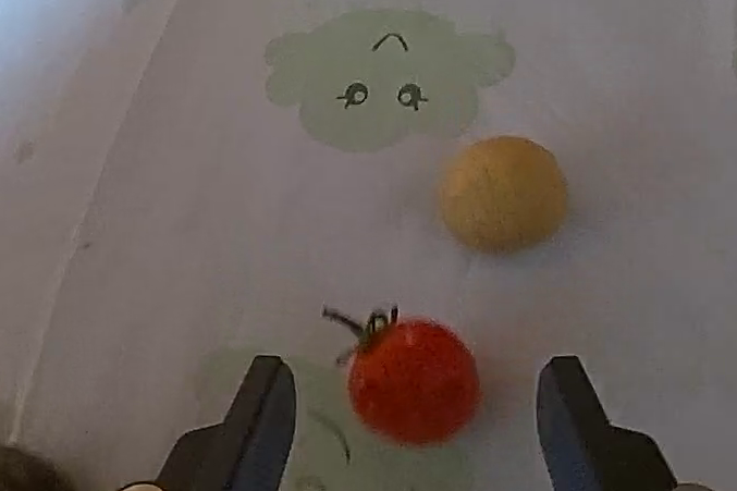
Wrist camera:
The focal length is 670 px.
Looking at the picture, is the tomato at (414, 375) down or up from the small yellow fruit at (504, 193)? Just say which.
(A) up
(B) down
Answer:
B
what sideways direction should the small yellow fruit at (504, 193) move in to be centred in the image horizontally?
(A) right
(B) left
Answer:
B
Is the tomato at (414, 375) narrow enough to fit between the fingers when they open to 5 centimetres?
(A) Yes
(B) No
Answer:
A
